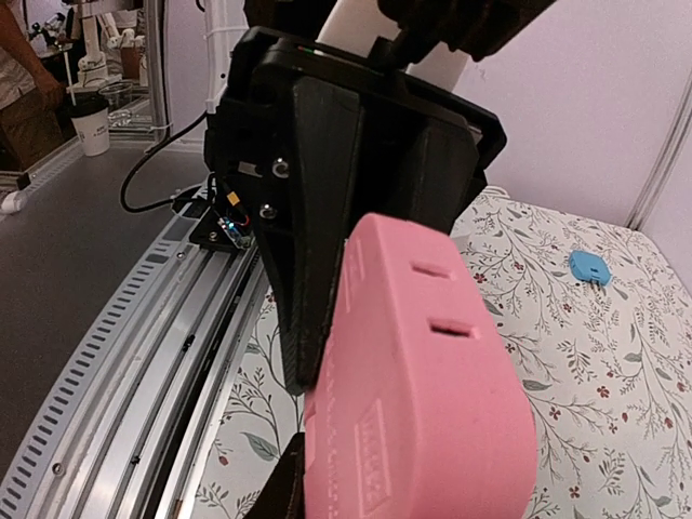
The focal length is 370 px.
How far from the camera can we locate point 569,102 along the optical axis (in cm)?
53.9

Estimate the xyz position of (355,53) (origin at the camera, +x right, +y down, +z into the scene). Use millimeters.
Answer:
(2, -66, 108)

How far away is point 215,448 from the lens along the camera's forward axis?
250mm

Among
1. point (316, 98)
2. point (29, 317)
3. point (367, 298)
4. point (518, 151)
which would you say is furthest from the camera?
point (518, 151)

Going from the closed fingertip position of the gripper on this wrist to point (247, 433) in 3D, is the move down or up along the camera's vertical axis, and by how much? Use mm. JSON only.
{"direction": "down", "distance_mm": 88}

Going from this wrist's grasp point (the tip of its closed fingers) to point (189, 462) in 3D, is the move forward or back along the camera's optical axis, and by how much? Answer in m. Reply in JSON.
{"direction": "forward", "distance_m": 0.146}

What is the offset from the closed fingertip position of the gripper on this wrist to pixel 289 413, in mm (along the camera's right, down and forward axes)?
(-49, 76, 191)

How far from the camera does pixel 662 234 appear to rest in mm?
565

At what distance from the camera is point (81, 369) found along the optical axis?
276 mm

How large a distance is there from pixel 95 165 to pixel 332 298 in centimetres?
71.3

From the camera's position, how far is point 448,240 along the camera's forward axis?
64 millimetres

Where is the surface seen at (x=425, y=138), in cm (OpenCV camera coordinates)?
(2.2, -3.3, 9.7)

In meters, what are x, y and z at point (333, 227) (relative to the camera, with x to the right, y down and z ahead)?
(-0.003, -0.007, 0.083)

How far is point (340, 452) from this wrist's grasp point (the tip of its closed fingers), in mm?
48

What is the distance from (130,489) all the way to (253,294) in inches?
9.14

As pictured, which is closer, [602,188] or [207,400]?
[207,400]

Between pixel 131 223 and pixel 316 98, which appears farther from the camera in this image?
pixel 131 223

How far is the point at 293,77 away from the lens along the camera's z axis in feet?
0.303

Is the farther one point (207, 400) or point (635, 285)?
point (635, 285)

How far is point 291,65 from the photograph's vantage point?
0.092 m

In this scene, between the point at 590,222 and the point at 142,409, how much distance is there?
29.84 inches

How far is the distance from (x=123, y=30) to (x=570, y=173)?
1280 millimetres

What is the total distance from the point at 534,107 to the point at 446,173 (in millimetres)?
606

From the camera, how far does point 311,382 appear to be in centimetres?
7.7

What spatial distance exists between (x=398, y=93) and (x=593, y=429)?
363 millimetres

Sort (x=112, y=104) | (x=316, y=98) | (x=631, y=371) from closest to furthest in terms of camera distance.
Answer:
(x=316, y=98)
(x=631, y=371)
(x=112, y=104)

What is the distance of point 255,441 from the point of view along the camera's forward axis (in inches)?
10.25
